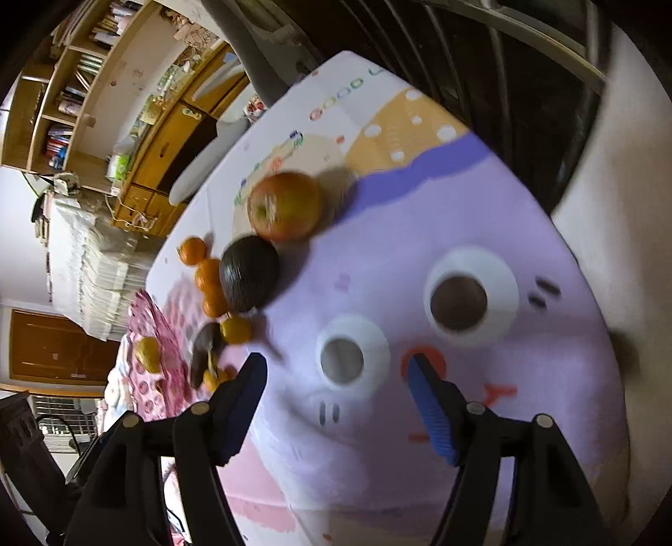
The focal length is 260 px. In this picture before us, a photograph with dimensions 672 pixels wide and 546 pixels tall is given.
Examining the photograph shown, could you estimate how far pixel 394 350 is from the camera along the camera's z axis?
180 millimetres

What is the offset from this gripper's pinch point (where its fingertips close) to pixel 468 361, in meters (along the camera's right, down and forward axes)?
(0.086, 0.011, 0.021)

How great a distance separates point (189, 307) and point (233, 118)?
28.10 inches

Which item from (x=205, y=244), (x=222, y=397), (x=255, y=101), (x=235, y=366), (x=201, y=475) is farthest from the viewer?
(x=255, y=101)

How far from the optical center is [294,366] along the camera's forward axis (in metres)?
0.227

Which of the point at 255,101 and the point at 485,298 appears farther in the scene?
the point at 255,101

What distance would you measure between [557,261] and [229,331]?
283 mm

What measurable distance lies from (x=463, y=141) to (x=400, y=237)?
99 millimetres

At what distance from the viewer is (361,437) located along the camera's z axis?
7.18 inches

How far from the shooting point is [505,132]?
0.269 m

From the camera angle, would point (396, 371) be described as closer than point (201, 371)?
Yes

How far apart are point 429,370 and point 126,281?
73.20 inches

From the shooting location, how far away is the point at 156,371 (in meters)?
0.355

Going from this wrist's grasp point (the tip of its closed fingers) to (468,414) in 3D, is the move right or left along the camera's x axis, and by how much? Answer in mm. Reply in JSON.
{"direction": "right", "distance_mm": 42}

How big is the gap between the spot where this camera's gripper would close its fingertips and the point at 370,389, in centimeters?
7.3

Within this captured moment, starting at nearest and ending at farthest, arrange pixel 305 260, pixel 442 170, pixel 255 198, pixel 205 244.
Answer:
pixel 442 170, pixel 255 198, pixel 305 260, pixel 205 244

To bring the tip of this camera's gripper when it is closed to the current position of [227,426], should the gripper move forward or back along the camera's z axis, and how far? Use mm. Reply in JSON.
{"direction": "back", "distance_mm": 60}

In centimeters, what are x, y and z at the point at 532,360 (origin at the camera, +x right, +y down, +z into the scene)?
(12.5, 4.6, 12.5)

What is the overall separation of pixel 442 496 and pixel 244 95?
3.321 feet

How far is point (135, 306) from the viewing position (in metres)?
0.371

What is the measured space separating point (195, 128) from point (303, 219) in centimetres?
105.6

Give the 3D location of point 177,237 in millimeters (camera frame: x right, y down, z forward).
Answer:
(-315, -102, 428)

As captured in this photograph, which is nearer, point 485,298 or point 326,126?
point 485,298

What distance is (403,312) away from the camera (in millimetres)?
179

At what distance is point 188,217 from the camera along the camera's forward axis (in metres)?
0.407

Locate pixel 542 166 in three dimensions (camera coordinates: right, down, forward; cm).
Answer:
(33.9, -20.3, 28.5)

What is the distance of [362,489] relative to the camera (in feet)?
0.570
